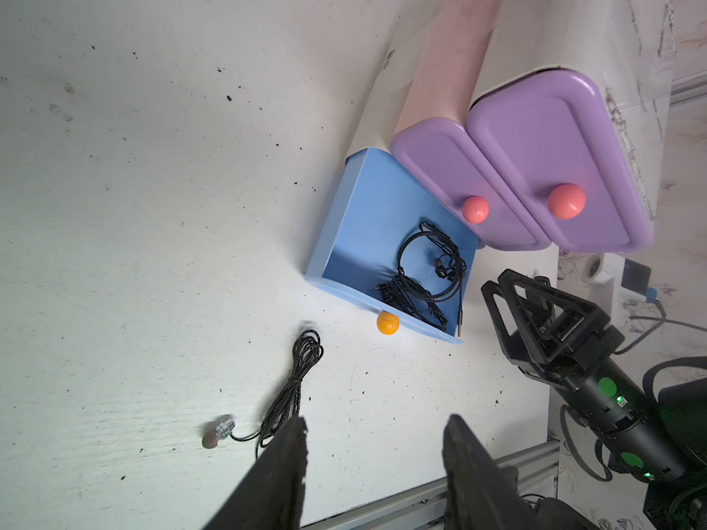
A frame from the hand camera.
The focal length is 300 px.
Q1. Which is closer to where the photo was taken from, point (x=262, y=268) or point (x=137, y=278)? Tell me briefly.
A1. Point (x=137, y=278), it seems.

Q2. Which is closer to where the photo was taken from, point (x=461, y=258) or point (x=546, y=421)? Tell me briefly.
A2. Point (x=461, y=258), it seems.

Q3. Which is closer to where the photo was taken from, point (x=450, y=78) or point (x=261, y=227)? Tell me briefly.
A3. Point (x=450, y=78), it seems.

Q4. Point (x=401, y=66) is how far from the camera? Tell me briefly.
A4. Depth: 29.1 centimeters.

Q5. Please estimate how far point (x=450, y=78) lies from point (x=262, y=268). Tell me briefly.
A5. Just about 21.1 centimeters.

Q6. Measure how far point (x=261, y=227) and point (x=137, y=278) are from each other. Tell me briefly.
A6. 9.6 centimeters or so.

